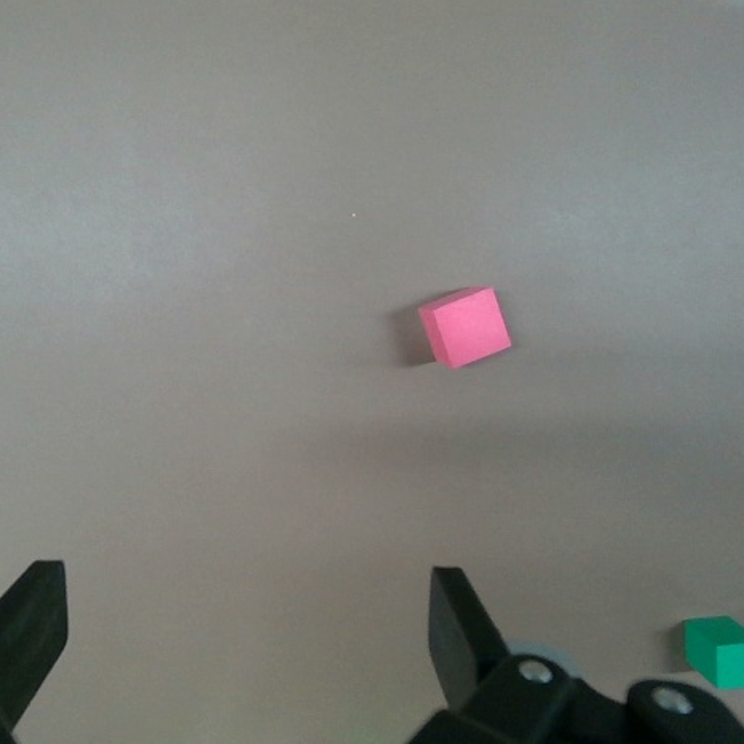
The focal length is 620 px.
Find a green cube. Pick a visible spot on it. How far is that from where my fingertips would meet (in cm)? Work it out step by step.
Where the fingertips would meet: pixel (248, 601), depth: about 16.4 cm
Green cube: pixel (724, 652), depth: about 63.0 cm
Forward = object depth - fingertip depth = 63.0 - 16.4 = 46.6 cm
Right of the fingertips: about 45.8 cm
Down from the fingertips: about 23.0 cm
Total distance = sqrt(forward^2 + right^2 + down^2) = sqrt(46.6^2 + 45.8^2 + 23.0^2) = 69.3 cm
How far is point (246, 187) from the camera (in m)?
0.611
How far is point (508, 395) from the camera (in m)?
0.643
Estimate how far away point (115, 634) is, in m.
0.676
